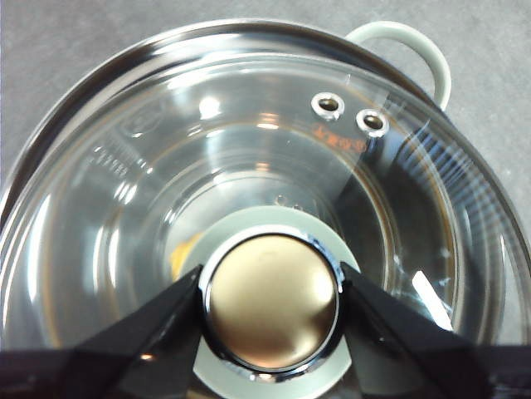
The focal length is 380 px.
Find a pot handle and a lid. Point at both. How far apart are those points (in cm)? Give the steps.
Pot handle: pixel (380, 29), depth ≈ 22.3 cm
Lid: pixel (91, 243), depth ≈ 15.3 cm
Offset across the image ≈ 18.1 cm
Depth offset = 22.3 - 15.3 = 7.0 cm
Distance = √(offset across the image² + depth offset²) = √(18.1² + 7.0²) = 19.4 cm
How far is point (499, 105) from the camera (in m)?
0.352
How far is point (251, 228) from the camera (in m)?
0.111
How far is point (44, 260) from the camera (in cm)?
14.3
